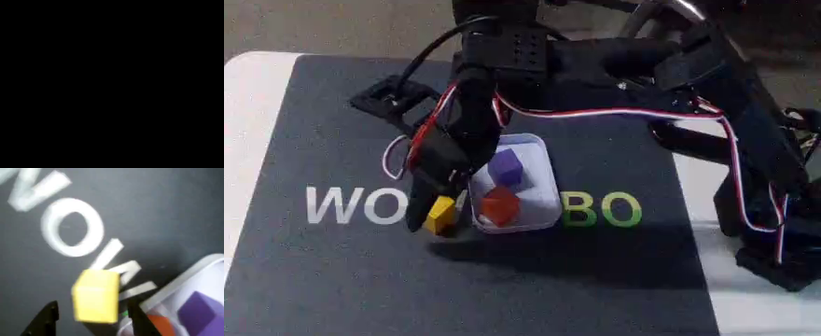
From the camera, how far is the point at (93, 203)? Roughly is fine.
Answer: 11 cm
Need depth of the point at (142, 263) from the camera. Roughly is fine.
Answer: 12 cm
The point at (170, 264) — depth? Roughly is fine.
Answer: 12 cm
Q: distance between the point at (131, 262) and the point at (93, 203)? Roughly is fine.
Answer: 7 cm
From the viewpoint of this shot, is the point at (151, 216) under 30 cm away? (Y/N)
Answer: Y
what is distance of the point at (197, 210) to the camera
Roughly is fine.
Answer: 10 cm
